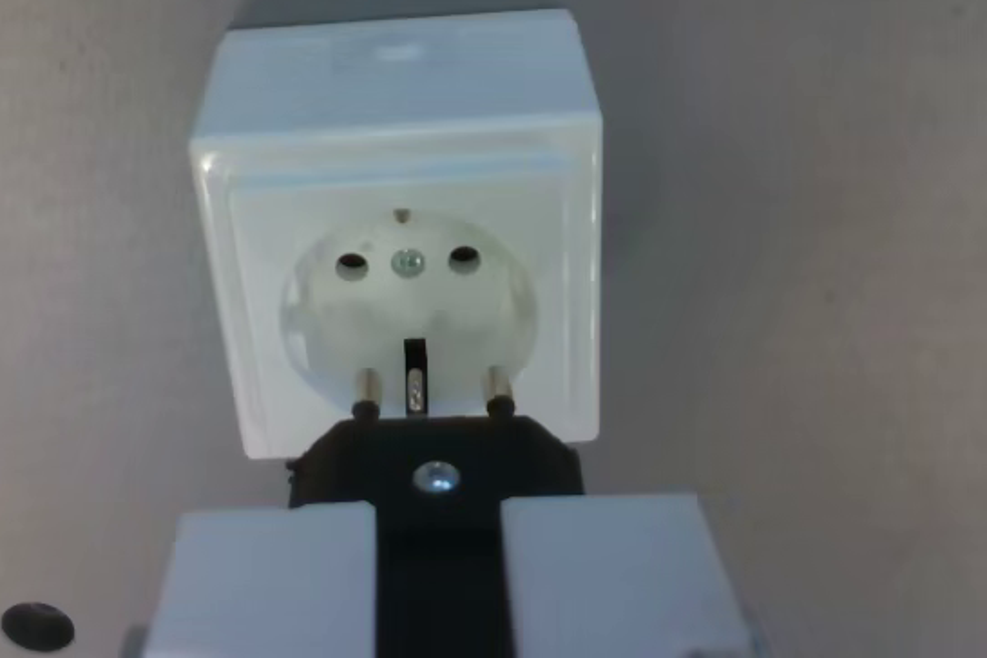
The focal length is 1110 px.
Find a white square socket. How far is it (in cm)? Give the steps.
Position in the image: (397, 173)
Opposite edges: (207, 245), (601, 223)
Size in the image = √((601 - 207)² + (245 - 223)²) = 395 px
Real size ≈ 5.9 cm
Depth = focal length · real size / size in the image = 1110 · 5.9 / 395 = 16.6 cm
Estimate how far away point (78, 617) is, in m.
0.27
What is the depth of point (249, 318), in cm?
17.5
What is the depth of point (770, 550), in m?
0.26
